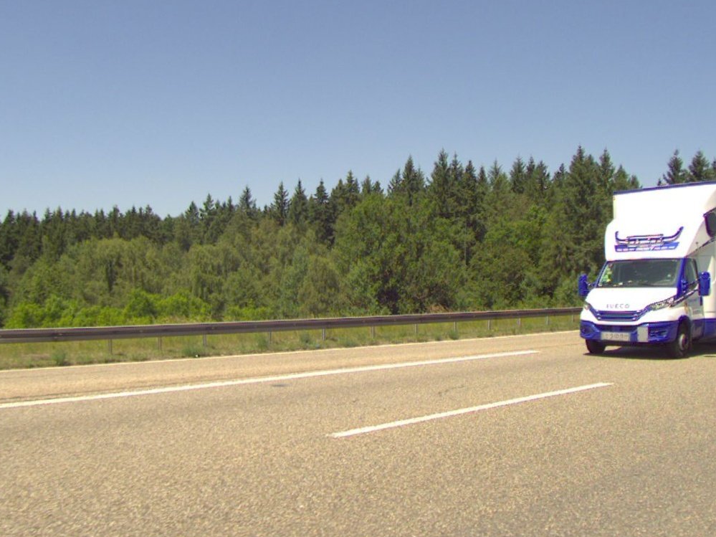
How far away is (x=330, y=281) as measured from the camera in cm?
7742

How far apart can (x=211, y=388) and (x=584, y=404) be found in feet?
16.3

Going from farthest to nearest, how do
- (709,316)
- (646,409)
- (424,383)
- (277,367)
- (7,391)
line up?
(709,316) > (277,367) > (424,383) > (7,391) > (646,409)

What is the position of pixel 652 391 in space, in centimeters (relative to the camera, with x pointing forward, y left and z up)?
(1029, -399, -163)

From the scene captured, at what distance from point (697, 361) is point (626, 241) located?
12.6 ft

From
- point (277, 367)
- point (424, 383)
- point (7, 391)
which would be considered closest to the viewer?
point (7, 391)

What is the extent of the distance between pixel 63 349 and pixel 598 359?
12.0 metres

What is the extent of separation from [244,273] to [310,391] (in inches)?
2635

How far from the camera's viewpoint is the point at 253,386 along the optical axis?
409 inches

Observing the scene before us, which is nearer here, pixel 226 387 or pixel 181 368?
pixel 226 387

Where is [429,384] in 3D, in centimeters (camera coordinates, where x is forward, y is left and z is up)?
(1075, -103, -167)

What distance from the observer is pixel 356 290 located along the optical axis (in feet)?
252

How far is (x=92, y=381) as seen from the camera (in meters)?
10.8

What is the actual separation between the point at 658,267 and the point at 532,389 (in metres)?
9.51

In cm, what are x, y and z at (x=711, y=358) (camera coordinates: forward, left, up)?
(1538, -707, -176)

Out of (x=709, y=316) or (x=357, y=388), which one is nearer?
(x=357, y=388)

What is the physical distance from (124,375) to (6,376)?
2.25m

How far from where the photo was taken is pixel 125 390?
9.75 m

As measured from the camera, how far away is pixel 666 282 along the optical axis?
16.2m

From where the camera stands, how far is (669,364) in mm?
14020

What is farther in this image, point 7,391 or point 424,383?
point 424,383

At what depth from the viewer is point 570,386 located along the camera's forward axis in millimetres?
10670

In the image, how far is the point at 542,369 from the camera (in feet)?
42.3
